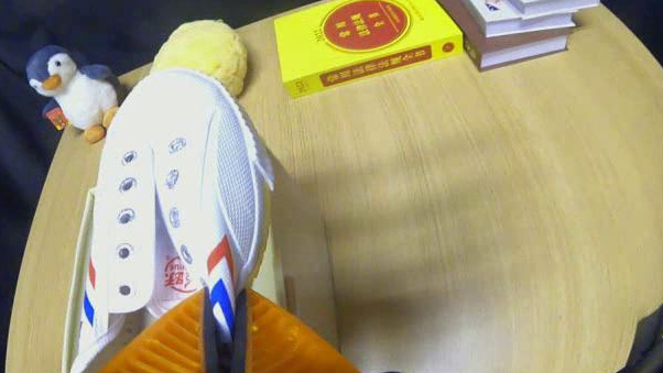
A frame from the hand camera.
Q: How far is the spot at (x=199, y=249) located from the spot at (x=338, y=59)? Give it in centimeters.
A: 42
Q: Relative to the camera, is the wooden table near (x=499, y=219) nearer than the plush penguin near (x=75, y=92)? Return a boolean.
A: true
Q: Quick one: the yellow fluffy ball near (x=202, y=52) or the spot at (x=406, y=253), which is farther out from the camera?
A: yellow fluffy ball near (x=202, y=52)
Q: checking depth order, the spot at (x=299, y=55) or the spot at (x=383, y=216) nearer the camera?
A: spot at (x=383, y=216)
Q: What is the true 3D distance from the wooden table near (x=499, y=219) to the yellow fluffy ball near (x=202, y=52)? Give it in centimeters.
A: 46
Q: What's the z-distance of the yellow book near (x=367, y=34) from the camera? Give it in centimeters.
A: 49
Q: Is the spot at (x=453, y=42) more remote from the camera than the spot at (x=199, y=249)? Return a boolean.
A: true
